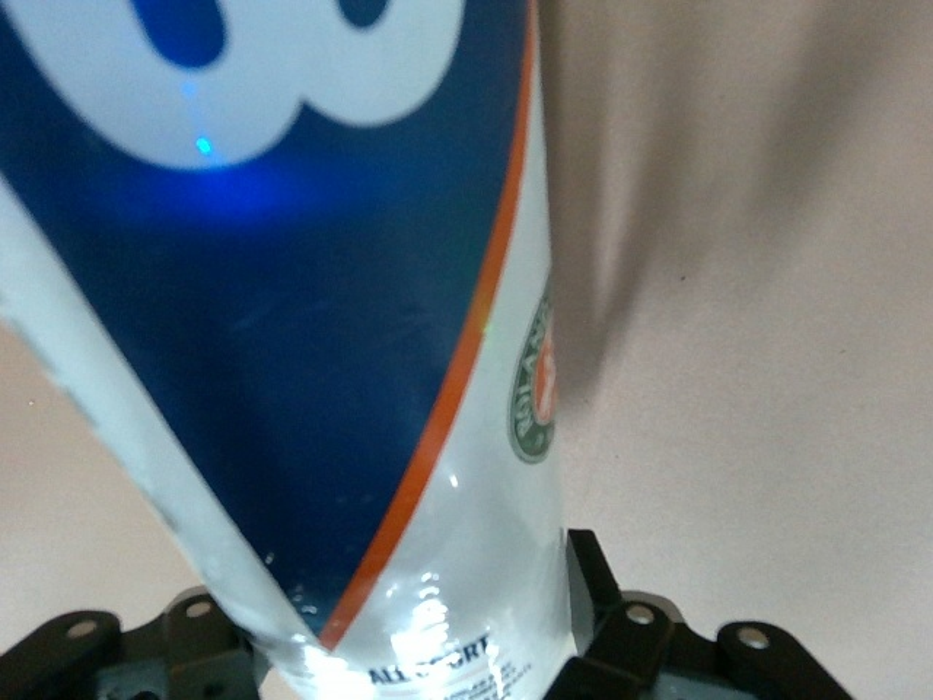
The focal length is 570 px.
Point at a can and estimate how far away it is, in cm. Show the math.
Position in the image: (366, 336)
Edge pixels: (37, 350), (551, 350)
Size in pixels = 551 - 37 = 514 px
Actual size ≈ 7.2 cm
Distance from the camera = focal length * actual size / size in pixels = 570 * 7.2 / 514 = 8.0 cm
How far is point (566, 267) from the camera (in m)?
0.154
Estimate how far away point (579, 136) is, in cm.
13.0
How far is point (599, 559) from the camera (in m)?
0.135
